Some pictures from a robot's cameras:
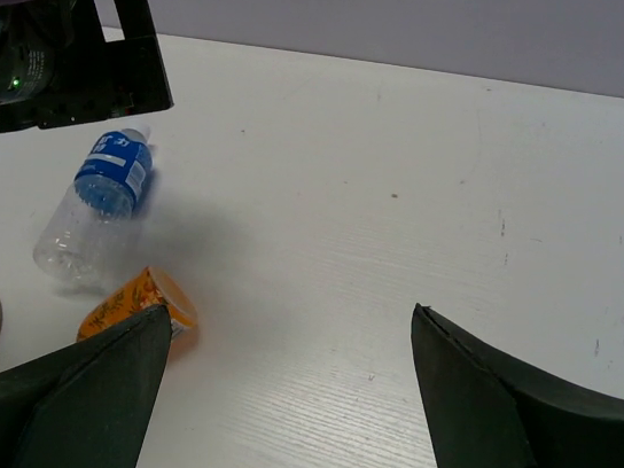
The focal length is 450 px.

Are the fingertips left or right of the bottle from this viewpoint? Right.
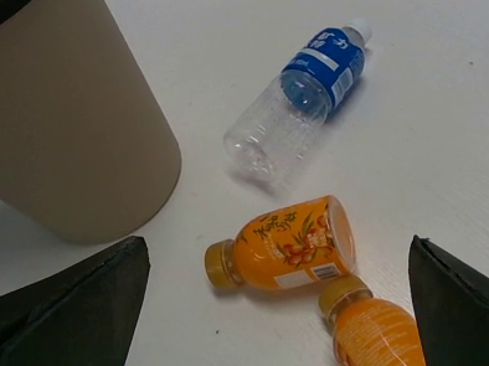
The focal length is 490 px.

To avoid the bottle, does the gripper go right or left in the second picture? Left.
